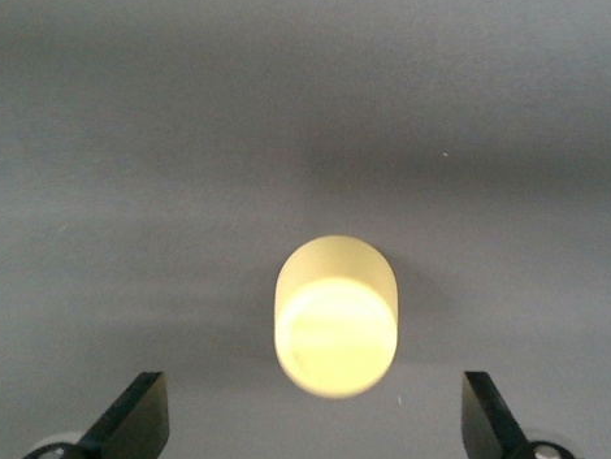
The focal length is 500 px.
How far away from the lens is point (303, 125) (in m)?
0.31

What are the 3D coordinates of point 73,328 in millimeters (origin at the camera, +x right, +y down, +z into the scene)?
(-146, 62, 329)

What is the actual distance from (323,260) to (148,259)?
122 millimetres

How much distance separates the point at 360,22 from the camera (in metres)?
0.30

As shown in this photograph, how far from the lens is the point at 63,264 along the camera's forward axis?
0.32 metres

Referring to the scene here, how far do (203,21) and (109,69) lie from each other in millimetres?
64

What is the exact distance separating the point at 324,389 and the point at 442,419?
126mm

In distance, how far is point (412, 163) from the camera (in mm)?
305

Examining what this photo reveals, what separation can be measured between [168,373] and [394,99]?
0.22m

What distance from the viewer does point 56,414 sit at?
1.103 feet

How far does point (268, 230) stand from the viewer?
31.5cm

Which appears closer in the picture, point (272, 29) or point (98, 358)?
point (272, 29)

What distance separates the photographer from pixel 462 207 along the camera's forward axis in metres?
0.31

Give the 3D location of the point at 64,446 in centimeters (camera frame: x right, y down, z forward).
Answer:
(-5.3, 4.8, 11.6)

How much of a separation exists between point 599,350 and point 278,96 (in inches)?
10.19

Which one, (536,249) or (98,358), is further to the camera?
(98,358)

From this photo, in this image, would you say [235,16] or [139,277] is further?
[139,277]

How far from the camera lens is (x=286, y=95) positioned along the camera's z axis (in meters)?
0.30

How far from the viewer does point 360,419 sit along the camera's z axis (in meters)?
0.33

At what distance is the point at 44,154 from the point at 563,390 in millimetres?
359

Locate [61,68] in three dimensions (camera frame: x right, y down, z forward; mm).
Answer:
(-148, -98, 310)
